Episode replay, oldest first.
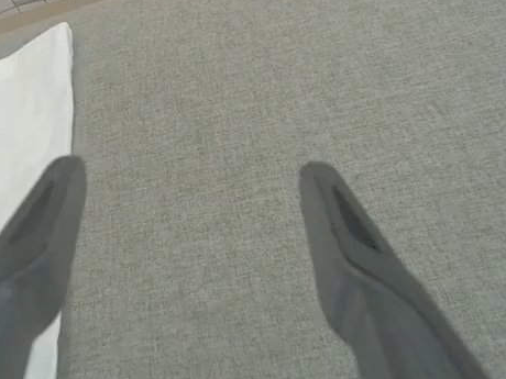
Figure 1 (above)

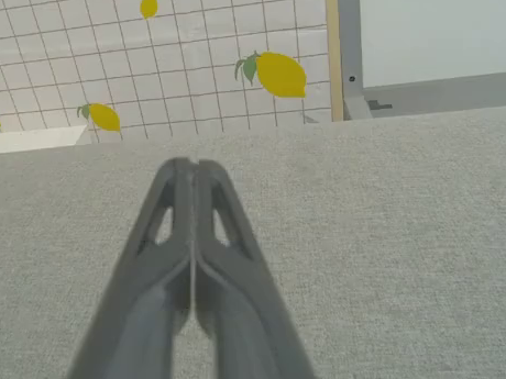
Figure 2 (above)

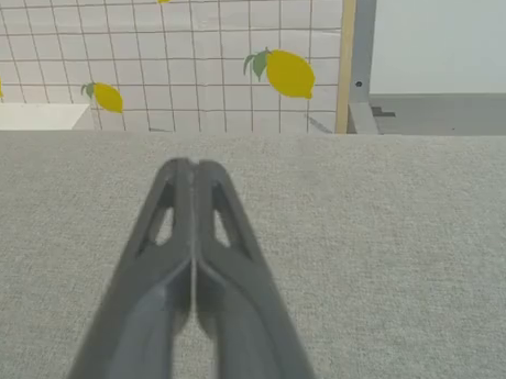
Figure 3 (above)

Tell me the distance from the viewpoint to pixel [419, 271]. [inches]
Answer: Approximately 12 inches
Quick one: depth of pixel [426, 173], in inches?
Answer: Approximately 15 inches
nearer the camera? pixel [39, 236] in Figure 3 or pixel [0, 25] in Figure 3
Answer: Pixel [39, 236] in Figure 3
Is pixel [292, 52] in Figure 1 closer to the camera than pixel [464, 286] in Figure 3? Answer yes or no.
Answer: Yes
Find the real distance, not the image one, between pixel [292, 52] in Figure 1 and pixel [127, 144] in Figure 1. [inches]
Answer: Approximately 4 inches
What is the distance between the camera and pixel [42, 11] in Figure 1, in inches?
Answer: Approximately 32 inches
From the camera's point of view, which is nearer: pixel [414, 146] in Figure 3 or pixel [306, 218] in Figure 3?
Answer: Pixel [306, 218] in Figure 3
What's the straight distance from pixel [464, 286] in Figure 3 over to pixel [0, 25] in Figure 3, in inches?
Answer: Approximately 34 inches
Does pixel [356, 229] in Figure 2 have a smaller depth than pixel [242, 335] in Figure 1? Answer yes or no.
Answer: No
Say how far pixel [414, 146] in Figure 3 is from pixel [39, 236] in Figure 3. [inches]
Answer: Approximately 11 inches
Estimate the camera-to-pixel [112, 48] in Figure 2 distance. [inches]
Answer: Approximately 34 inches
